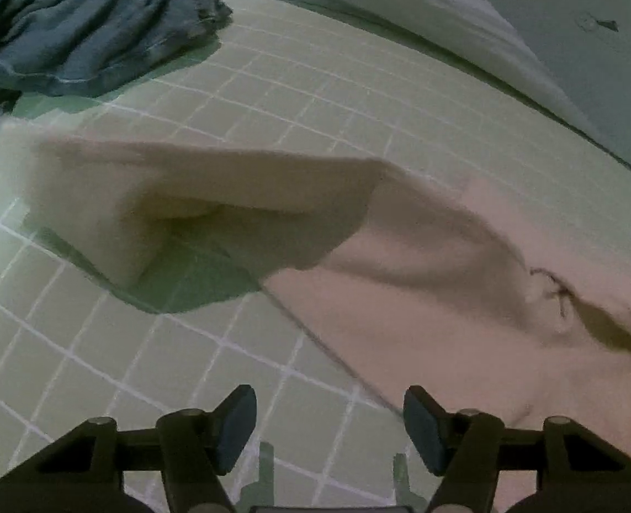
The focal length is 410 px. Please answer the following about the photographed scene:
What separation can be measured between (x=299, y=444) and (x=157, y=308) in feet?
0.35

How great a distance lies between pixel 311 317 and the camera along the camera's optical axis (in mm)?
229

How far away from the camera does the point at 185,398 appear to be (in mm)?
194

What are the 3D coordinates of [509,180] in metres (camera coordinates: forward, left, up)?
(0.337, -0.172, 0.071)

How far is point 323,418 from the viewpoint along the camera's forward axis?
0.659 ft

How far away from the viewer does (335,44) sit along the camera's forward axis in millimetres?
412

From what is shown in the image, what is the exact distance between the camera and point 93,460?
0.07 meters

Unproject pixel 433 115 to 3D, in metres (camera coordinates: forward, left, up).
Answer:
(0.367, -0.110, 0.136)

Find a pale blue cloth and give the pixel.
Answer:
(607,6)

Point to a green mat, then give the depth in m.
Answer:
[55, 316], 0.202 m

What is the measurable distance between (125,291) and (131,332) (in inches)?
1.01

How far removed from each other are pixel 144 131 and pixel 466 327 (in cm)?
27.1

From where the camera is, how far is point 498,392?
0.21 m

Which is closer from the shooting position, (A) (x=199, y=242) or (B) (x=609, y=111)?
(A) (x=199, y=242)

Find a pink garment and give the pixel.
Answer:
[469, 283]

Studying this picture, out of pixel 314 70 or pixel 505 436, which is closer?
pixel 505 436

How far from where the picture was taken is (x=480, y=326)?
233 mm

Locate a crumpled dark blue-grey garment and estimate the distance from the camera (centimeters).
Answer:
(55, 12), 25.6 centimeters

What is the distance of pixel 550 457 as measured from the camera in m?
0.07

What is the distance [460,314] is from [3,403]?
0.27 metres

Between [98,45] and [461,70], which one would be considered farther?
[461,70]
